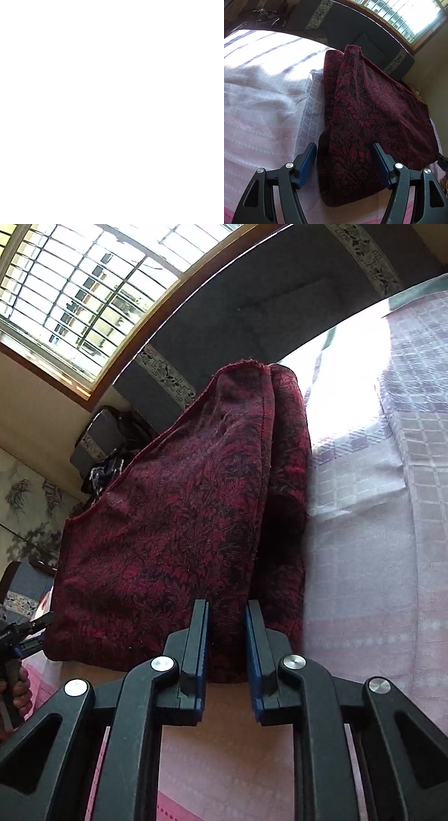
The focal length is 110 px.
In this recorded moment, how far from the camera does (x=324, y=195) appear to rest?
91 mm

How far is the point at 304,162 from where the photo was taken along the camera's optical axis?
8.0 centimetres

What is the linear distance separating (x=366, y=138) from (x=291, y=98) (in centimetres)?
11.9

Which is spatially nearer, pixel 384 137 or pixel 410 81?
pixel 384 137

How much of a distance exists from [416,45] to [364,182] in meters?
1.78

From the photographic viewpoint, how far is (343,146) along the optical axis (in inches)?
3.93

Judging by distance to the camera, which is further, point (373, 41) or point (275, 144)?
point (373, 41)

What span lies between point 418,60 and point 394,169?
5.889 feet

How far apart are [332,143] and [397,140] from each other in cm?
10.1

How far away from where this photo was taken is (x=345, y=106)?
0.12 metres

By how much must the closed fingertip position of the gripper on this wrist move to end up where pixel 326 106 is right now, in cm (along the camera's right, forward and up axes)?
(-2.3, 3.0, 4.8)

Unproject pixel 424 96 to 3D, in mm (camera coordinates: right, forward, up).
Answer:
(1546, 1364, 307)

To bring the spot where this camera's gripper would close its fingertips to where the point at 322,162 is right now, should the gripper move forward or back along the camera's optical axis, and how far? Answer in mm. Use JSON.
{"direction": "back", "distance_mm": 19}

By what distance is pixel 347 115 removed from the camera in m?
0.11

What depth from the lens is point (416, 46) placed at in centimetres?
97.1

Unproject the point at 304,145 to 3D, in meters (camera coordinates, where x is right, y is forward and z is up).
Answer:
(-0.038, 0.118, -0.039)

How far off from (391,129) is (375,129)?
3.2 cm

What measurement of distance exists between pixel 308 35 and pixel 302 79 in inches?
36.31

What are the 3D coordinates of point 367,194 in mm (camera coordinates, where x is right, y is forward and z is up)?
(35, 94, -98)

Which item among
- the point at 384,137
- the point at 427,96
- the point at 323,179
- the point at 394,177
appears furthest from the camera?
the point at 427,96

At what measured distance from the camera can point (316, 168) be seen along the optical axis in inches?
4.27

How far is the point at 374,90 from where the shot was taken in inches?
5.97

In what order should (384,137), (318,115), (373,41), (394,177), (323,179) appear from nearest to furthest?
1. (394,177)
2. (323,179)
3. (384,137)
4. (318,115)
5. (373,41)

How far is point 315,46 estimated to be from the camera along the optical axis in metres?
0.28

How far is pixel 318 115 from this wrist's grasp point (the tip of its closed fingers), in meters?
0.06

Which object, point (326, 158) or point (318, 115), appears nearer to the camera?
point (326, 158)

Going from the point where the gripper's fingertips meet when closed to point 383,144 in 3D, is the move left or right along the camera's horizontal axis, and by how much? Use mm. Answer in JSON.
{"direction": "right", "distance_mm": 52}
